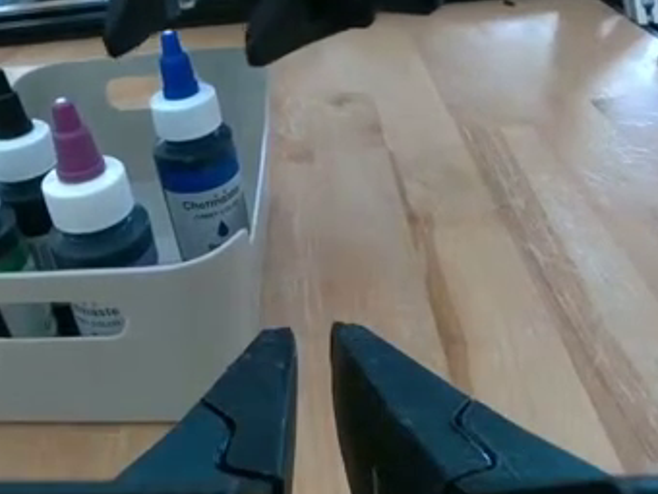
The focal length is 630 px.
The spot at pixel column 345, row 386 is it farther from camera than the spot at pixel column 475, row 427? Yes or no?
Yes.
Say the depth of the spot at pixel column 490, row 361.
Approx. 0.265m.
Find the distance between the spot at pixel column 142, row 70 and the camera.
Approx. 0.346m.
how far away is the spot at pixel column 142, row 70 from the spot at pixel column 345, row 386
Approx. 0.299m.
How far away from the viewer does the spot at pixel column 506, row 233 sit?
Approx. 0.333m.
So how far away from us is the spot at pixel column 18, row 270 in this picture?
Approx. 0.218m.
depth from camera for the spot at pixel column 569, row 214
Approx. 0.345m.
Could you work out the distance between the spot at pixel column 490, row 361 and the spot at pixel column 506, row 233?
Approx. 0.090m.
